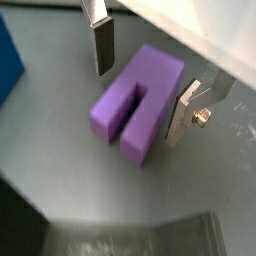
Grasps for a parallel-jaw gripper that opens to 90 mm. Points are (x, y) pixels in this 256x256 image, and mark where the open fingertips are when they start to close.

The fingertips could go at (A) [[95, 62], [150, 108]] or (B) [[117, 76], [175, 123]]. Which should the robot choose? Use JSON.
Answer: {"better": "B", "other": "finger_hits_object"}

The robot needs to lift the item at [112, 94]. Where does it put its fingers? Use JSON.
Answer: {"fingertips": [[119, 68], [182, 114]]}

